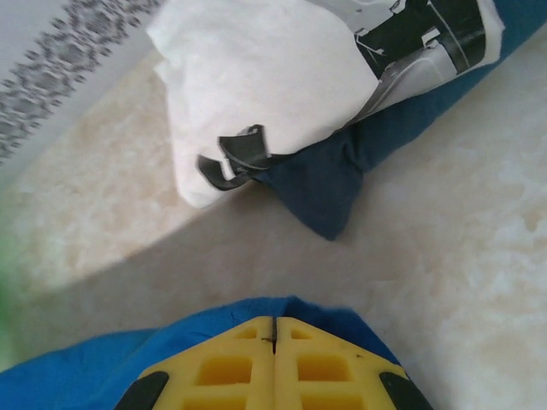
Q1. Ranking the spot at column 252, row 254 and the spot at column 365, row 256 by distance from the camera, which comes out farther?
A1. the spot at column 252, row 254

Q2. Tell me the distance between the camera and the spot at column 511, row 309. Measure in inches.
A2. 8.5 in

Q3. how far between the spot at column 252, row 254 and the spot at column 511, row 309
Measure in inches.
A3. 8.1 in

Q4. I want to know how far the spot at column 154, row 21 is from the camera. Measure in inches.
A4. 12.8 in

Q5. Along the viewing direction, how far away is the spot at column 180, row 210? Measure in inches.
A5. 15.0 in

